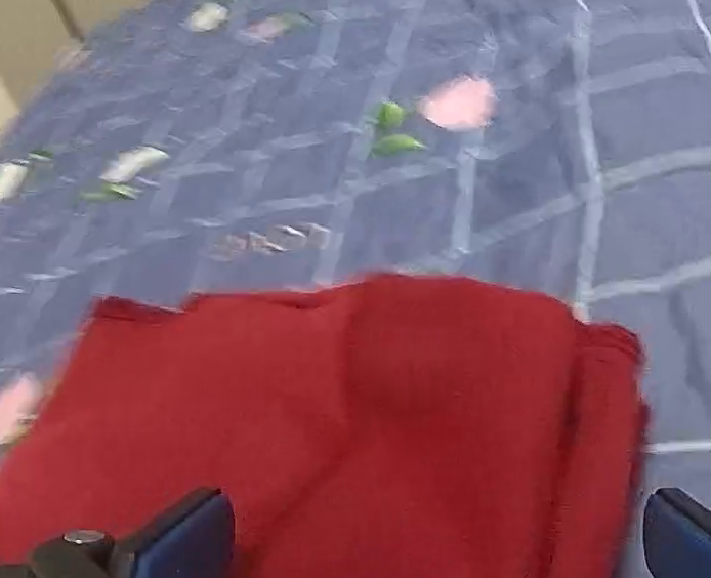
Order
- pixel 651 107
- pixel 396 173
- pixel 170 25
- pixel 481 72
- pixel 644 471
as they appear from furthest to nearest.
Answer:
pixel 170 25, pixel 481 72, pixel 396 173, pixel 651 107, pixel 644 471

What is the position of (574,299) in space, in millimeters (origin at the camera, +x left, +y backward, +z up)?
(-75, -257, -4)

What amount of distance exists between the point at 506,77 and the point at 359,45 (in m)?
0.17

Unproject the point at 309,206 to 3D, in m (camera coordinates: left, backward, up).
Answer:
(0.024, -0.399, 0.043)

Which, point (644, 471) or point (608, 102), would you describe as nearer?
point (644, 471)

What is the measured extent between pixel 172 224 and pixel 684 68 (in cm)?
29.2

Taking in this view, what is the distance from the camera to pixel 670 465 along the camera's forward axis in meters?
0.19

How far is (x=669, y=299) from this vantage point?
235 mm

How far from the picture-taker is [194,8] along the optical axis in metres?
0.83

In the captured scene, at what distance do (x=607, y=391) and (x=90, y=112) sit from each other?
0.62 metres

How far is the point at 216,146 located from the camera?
506 millimetres

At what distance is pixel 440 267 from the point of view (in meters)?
0.32

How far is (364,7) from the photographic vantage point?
24.07 inches

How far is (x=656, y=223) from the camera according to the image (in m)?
0.26

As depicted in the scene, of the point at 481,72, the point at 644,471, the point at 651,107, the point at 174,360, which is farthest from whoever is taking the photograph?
the point at 481,72

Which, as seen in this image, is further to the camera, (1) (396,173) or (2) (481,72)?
(2) (481,72)

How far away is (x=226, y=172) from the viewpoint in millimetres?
468

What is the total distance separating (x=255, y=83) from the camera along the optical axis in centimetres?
56.7

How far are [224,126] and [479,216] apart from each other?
255mm

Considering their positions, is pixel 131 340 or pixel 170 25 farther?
pixel 170 25

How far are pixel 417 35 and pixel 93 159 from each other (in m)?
0.27

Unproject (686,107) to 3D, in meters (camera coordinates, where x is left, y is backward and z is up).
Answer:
(-0.142, -0.305, 0.081)

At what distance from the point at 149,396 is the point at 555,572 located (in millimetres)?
156
